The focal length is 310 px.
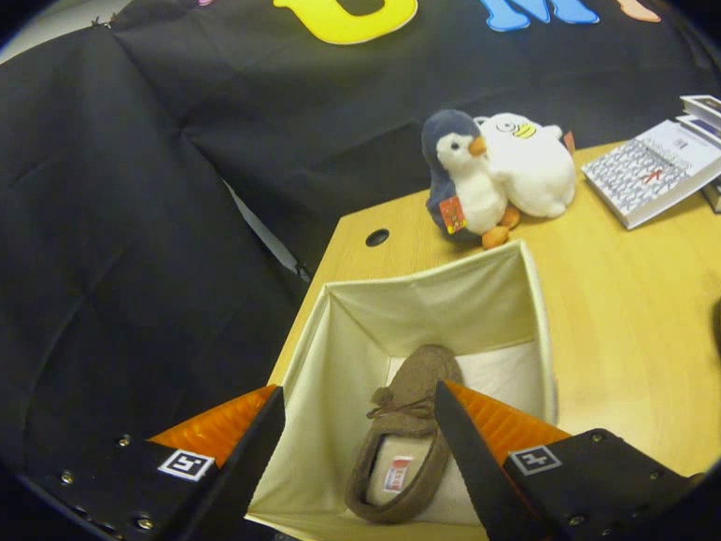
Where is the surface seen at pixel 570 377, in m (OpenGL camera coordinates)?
(0.226, -0.132, -0.255)

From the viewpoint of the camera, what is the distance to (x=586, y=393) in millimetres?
231

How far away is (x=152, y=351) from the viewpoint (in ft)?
1.923

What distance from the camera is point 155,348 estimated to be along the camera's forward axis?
1.946 feet

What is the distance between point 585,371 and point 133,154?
38.72 inches

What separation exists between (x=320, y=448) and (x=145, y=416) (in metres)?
0.608

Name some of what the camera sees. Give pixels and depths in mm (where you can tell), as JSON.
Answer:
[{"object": "dark penguin", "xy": [459, 179], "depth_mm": 403}, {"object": "storage box", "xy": [351, 334], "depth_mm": 311}, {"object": "bench", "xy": [631, 315]}]

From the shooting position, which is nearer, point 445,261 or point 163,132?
point 445,261

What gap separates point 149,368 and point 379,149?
837 mm

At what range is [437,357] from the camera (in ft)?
0.968

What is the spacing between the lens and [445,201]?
40.7cm

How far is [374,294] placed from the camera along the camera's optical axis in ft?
0.919

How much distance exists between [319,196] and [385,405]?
702 mm

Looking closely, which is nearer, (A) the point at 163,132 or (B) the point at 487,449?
(B) the point at 487,449

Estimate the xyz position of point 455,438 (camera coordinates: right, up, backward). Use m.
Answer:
(0.041, -0.083, -0.109)

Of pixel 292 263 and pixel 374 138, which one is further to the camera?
pixel 292 263

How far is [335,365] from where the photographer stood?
0.280 meters

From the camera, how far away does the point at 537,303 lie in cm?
16.1
